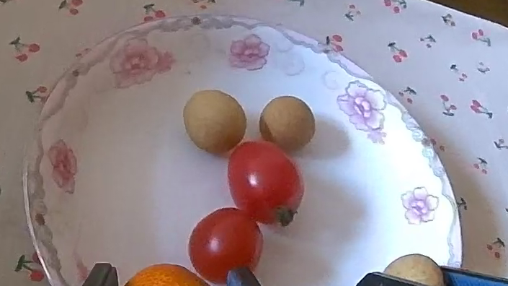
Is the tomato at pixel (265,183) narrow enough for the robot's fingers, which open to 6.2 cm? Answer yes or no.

yes

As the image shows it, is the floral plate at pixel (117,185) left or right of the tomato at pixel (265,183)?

left

